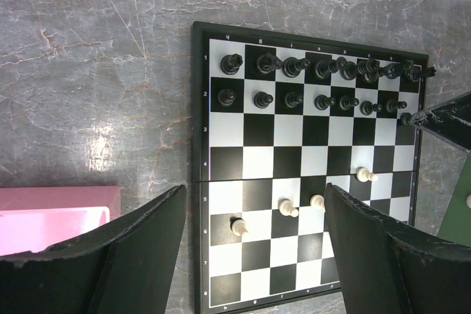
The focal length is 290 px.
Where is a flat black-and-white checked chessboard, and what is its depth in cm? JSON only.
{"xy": [258, 129], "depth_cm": 27.5}
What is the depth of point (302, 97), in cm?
27.7
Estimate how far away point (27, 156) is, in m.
0.228
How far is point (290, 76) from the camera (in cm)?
27.4
